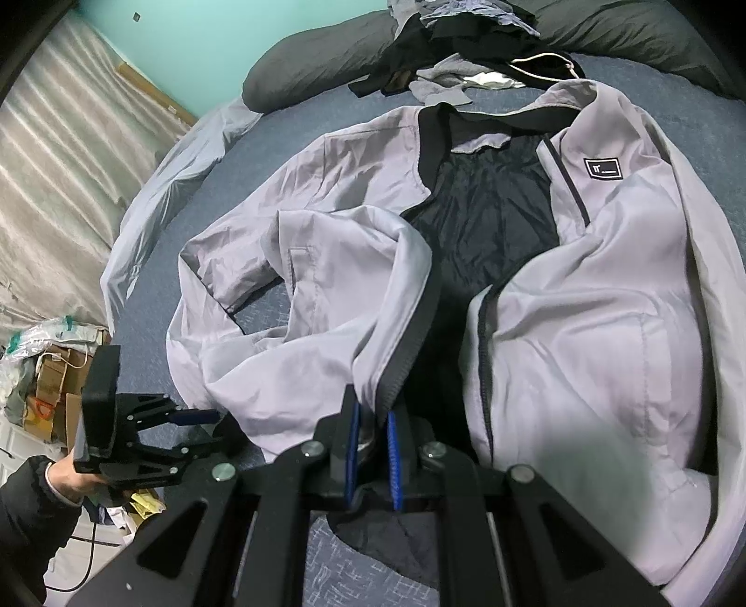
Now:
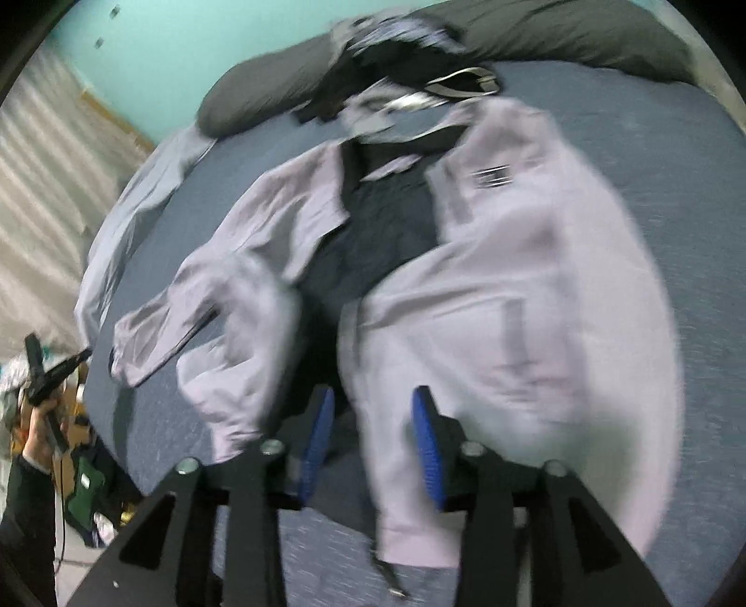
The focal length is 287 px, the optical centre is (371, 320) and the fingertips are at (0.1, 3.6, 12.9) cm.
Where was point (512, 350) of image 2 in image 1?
[655, 381]
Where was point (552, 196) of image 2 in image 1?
[677, 201]
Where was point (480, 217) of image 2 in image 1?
[602, 213]
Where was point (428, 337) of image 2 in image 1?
[565, 355]
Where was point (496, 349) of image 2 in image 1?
[639, 378]
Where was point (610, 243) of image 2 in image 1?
[728, 264]
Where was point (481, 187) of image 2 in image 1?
[596, 179]
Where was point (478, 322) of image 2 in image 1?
[620, 342]
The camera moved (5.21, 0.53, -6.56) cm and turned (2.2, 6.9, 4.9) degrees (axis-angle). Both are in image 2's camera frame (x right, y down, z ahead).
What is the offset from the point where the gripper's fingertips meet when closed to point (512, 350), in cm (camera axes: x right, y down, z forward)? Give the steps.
Match in image 1: (655, 381)
Lens distortion: too large to triangulate
Depth by eye ≈ 17.7 cm
Right of the camera ≈ 9.6 cm
Down from the camera ≈ 2.0 cm
From the fingertips = (right, down, depth) − fingertips = (9.6, 2.0, 17.7) − (0.1, 3.6, 12.9) = (9.5, -1.6, 4.8) cm
Is that point where the fingertips would close? no
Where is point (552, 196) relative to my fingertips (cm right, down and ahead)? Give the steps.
Match in image 1: (677, 201)
Lens distortion: too large to triangulate
Depth by eye ≈ 19.2 cm
Right of the camera ≈ 15.5 cm
Down from the camera ≈ -10.6 cm
From the fingertips = (right, down, depth) − fingertips = (15.5, -10.6, 19.2) − (0.1, 3.6, 12.9) = (15.4, -14.2, 6.3) cm
Is that point where the fingertips would close? no
